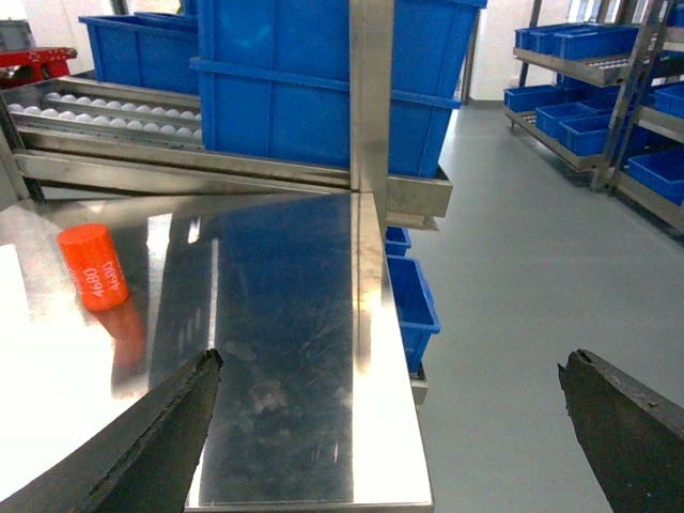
### Give the depth of the surface at (382, 418) relative to the camera. I need it in inches. Format: JSON
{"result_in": 13.4}

### Find the depth of the capacitor at pixel (92, 266). I need it in inches. Format: JSON
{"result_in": 17.2}

### what depth is the surface at (578, 434) at
I need it in inches. Format: JSON
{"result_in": 3.7}

### Calculate the distance from the capacitor at pixel (92, 266) to the surface at (172, 444). I need it in inches. Format: JSON
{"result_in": 16.7}

### How long would a straight line from the surface at (221, 397) to the surface at (656, 434) be, in inches? Format: JSON
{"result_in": 13.4}

### Depth estimate for the surface at (29, 207), please. I need it in inches. Format: JSON
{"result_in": 28.1}

### For this image, determine the depth of the surface at (172, 444). I need it in inches. Format: JSON
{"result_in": 3.2}

### Find the distance between the surface at (307, 313) and the camera. I need it in inches. Format: JSON
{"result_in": 18.1}

